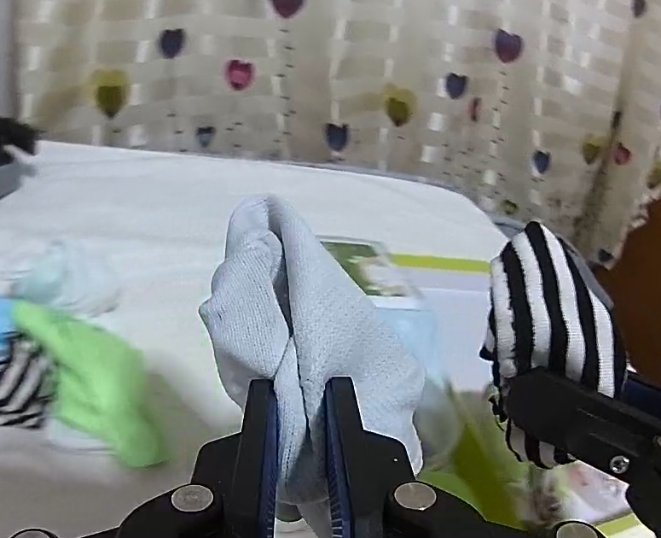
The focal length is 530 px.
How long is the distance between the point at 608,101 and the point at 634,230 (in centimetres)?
32.3

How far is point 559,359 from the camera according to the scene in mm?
131

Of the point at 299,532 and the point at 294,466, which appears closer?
the point at 294,466

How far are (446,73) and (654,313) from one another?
28.76 inches

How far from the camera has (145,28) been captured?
24.96 inches

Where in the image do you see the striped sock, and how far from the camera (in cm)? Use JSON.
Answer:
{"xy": [553, 310], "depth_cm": 13.3}

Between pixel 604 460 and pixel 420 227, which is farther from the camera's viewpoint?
pixel 420 227

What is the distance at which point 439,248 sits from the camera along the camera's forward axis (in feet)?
1.853

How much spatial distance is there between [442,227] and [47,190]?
17.32 inches

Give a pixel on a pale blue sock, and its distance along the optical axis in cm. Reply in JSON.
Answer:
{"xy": [297, 310], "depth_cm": 12.2}

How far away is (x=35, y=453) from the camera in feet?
0.803

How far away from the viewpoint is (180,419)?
297 millimetres

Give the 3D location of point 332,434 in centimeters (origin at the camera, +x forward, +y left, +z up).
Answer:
(9.6, -0.1, -3.1)

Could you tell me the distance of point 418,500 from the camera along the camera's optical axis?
0.252 ft

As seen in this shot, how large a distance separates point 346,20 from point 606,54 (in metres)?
0.563

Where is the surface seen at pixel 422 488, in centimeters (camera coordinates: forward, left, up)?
(8.0, -1.5, -3.6)

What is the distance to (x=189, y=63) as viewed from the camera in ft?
2.279

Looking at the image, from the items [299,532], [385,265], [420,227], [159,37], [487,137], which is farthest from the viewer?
[487,137]

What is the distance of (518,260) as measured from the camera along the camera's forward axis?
13.9cm
